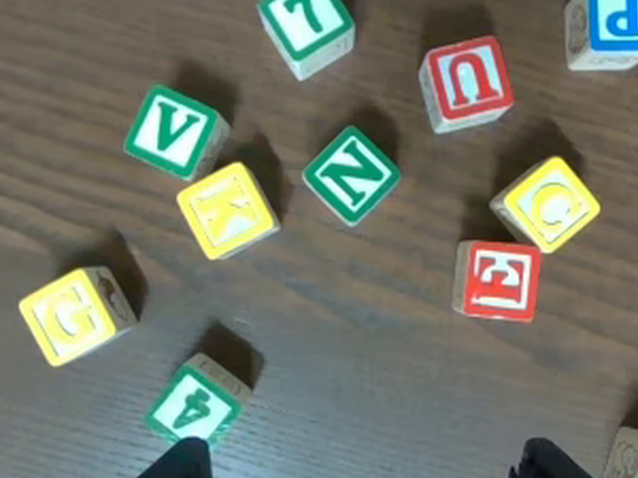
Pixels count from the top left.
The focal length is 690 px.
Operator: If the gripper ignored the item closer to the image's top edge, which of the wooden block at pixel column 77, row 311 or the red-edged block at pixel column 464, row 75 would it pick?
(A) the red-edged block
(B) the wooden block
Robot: (B) the wooden block
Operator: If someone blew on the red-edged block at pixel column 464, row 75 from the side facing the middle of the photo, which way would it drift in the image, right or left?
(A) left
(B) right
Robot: (B) right
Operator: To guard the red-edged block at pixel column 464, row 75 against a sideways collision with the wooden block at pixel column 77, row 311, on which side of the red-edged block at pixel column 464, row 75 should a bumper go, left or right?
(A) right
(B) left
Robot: (B) left
